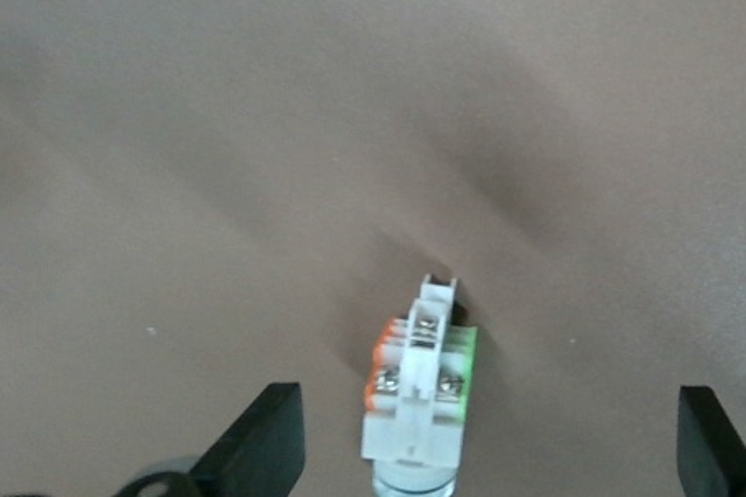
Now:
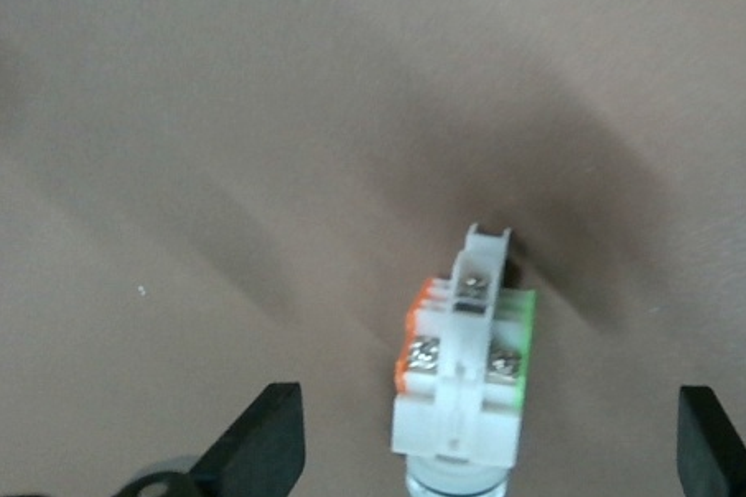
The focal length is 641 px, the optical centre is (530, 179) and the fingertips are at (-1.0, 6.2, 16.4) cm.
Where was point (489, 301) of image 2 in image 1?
[438, 338]
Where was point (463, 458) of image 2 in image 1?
[418, 461]
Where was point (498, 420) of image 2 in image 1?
[446, 430]
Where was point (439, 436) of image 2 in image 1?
[399, 444]
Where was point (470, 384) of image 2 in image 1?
[423, 402]
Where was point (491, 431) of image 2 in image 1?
[441, 440]
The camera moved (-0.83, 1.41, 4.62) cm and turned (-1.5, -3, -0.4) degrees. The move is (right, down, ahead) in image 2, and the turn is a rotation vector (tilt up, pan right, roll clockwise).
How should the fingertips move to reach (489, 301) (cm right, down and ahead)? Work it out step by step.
In image 1: (438, 338)
Lens distortion: small
With the camera's turn undone = (438, 338) rotated by (1.5, 3, 0.4) degrees = (471, 319)
Disparity in x = 471 - 489 = -18 px
Pixels from centre = 471 - 530 = -59 px
Depth = (focal length · move right - pixels from centre · move ahead) / disparity = (641 · (-0.83) - (-59) · 4.62) / (-18) = (-532.03 - (-272.58)) / (-18) = -259.45 / (-18) = 14.4 cm
Right of the camera = (x - centre x) · depth / focal length = (489 - 530) · 14.4 / 641 = -0.9 cm
Down from the camera = (y - centre y) · depth / focal length = (301 - 179) · 14.4 / 641 = 2.7 cm
Offset = (right, down, depth) - fingertips = (-0.9, 2.7, 14.4) - (-1.0, 6.2, 16.4) = (0.1, -3.5, -2.0) cm
Would closing now pinch that exact spot? no
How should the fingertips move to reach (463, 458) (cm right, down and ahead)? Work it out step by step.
In image 1: (418, 461)
Lens distortion: small
With the camera's turn undone = (418, 461) rotated by (1.5, 3, 0.4) degrees = (451, 438)
Disparity in y = 438 - 458 = -20 px
Pixels from centre = 438 - 179 = 259 px
Depth = (focal length · move down - pixels from centre · move ahead) / disparity = (641 · 1.41 - 259 · 4.62) / (-20) = (903.81 - 1196.58) / (-20) = -292.77 / (-20) = 14.6 cm
Right of the camera = (x - centre x) · depth / focal length = (463 - 530) · 14.6 / 641 = -1.5 cm
Down from the camera = (y - centre y) · depth / focal length = (458 - 179) · 14.6 / 641 = 6.4 cm
Offset = (right, down, depth) - fingertips = (-1.5, 6.4, 14.6) - (-1.0, 6.2, 16.4) = (-0.5, 0.2, -1.8) cm
Would closing now pinch that exact spot? yes
